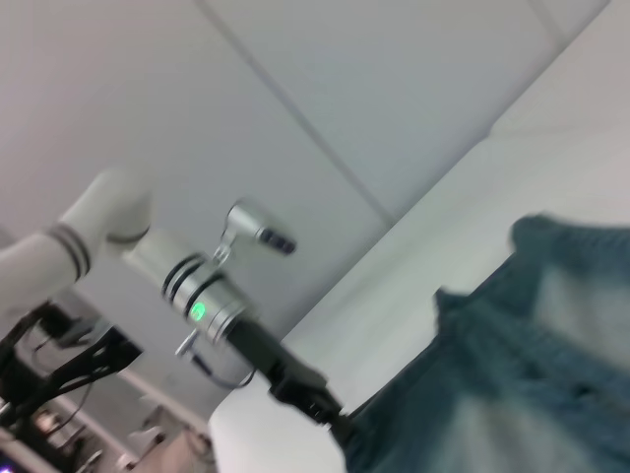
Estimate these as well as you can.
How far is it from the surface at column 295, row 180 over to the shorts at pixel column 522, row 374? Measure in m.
0.498 metres
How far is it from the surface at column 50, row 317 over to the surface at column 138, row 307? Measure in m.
1.355 metres
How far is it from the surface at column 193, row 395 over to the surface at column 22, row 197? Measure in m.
0.368 metres
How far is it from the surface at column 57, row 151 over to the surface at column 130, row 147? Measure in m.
0.090 metres
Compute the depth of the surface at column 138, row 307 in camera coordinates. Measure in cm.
84.2 centimetres
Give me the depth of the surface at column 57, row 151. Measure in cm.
78.0 centimetres
